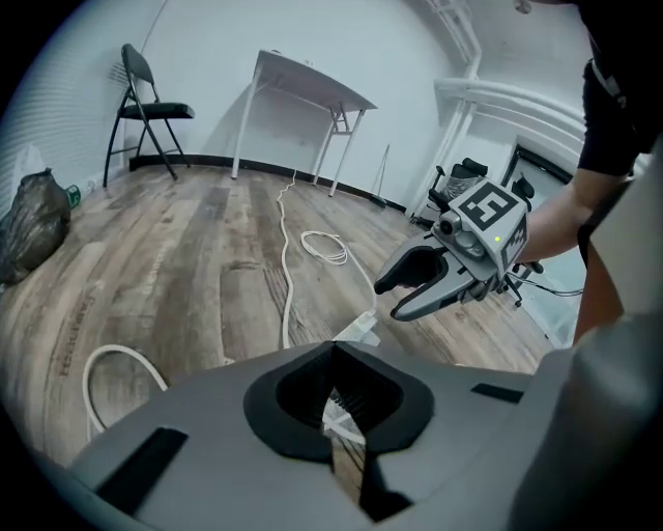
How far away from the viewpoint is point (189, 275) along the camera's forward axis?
0.234 m

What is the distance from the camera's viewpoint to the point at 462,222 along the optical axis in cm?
14.9

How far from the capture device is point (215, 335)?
181 mm

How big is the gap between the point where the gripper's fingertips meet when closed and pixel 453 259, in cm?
15.8

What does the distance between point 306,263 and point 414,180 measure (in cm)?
265.2

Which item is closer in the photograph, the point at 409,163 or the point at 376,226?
the point at 376,226

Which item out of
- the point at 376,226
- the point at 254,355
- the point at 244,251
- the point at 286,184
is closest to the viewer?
the point at 254,355

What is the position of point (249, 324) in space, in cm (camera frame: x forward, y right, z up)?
(21.7, -12.8, -9.4)

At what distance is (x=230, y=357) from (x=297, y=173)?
5.302 ft

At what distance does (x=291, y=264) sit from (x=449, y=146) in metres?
2.552

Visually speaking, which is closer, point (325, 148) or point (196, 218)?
point (196, 218)

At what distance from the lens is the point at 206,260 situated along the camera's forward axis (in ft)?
0.911

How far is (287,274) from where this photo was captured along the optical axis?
32.8 centimetres

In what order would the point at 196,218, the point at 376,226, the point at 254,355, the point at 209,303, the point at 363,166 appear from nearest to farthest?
the point at 254,355 < the point at 209,303 < the point at 196,218 < the point at 376,226 < the point at 363,166

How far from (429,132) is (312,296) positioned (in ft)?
9.259

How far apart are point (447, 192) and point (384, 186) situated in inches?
32.62

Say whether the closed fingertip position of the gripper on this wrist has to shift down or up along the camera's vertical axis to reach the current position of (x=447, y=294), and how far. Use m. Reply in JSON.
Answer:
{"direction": "up", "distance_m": 0.020}

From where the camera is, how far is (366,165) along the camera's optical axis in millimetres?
1670

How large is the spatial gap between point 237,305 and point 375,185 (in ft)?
7.061

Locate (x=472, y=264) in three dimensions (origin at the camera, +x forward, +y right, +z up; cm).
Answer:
(14.0, 15.7, -0.2)

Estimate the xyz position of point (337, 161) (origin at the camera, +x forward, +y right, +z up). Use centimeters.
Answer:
(149.7, 5.4, 108.8)

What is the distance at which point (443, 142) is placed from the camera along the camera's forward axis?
1.542m

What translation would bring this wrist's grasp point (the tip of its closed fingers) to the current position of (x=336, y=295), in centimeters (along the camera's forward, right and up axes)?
(22.9, 0.1, -1.6)

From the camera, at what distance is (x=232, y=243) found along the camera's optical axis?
351mm

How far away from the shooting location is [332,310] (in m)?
0.300

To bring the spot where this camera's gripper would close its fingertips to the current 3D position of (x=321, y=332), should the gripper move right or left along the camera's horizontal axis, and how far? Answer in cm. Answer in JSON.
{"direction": "left", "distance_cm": 2.6}

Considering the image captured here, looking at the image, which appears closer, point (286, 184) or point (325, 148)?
point (286, 184)
